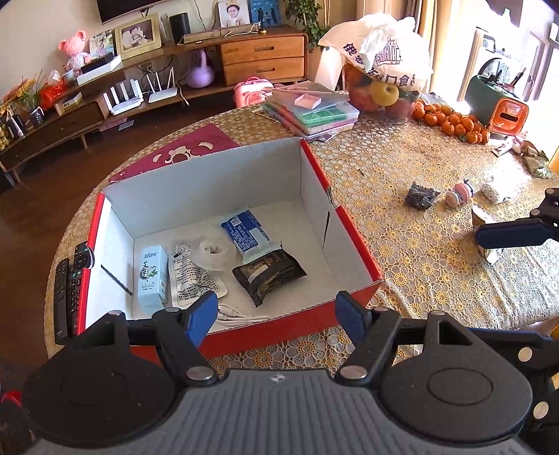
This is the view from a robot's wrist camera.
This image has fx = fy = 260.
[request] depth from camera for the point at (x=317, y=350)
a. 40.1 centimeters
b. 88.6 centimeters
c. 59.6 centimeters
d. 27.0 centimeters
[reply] d
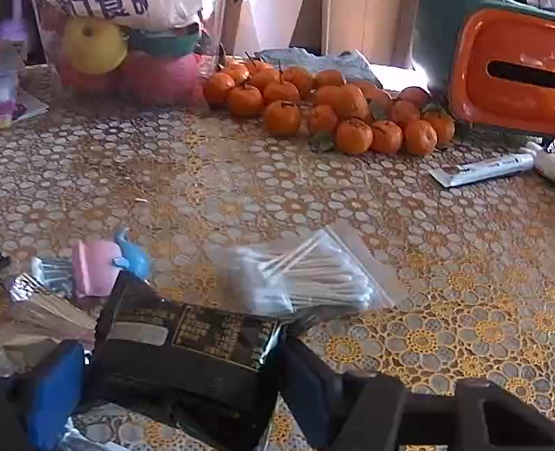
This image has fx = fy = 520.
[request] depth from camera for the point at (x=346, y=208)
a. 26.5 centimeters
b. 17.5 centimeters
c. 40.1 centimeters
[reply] c
